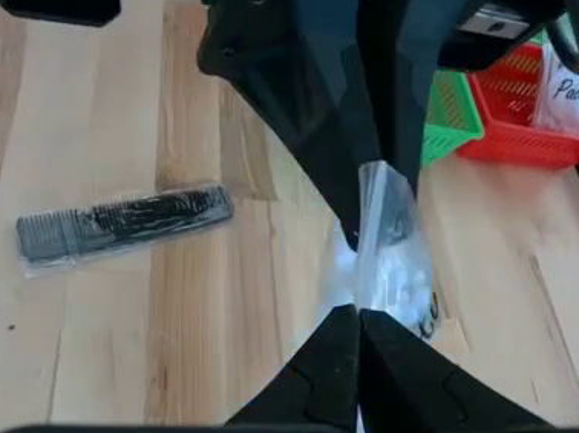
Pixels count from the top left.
How long is the comb @ (62, 236) in mm? A rough figure will do. Don't use digits.
One hundred twenty-seven millimetres
